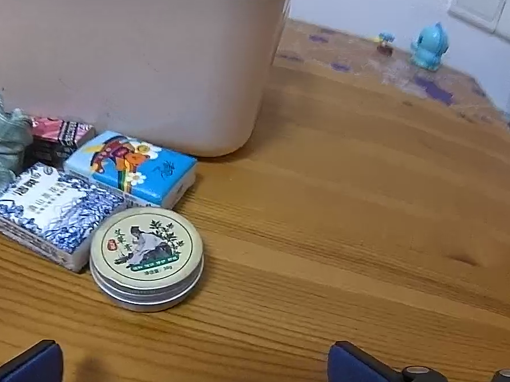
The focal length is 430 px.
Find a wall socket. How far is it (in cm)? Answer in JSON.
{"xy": [501, 2], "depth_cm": 45.6}
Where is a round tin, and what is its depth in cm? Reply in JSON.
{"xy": [146, 257], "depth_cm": 19.5}
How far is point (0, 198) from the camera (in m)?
0.21
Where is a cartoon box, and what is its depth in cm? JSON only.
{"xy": [132, 168], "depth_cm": 23.7}
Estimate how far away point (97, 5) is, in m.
0.20
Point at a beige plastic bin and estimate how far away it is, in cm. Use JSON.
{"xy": [102, 45], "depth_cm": 22.3}
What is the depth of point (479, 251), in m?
0.26
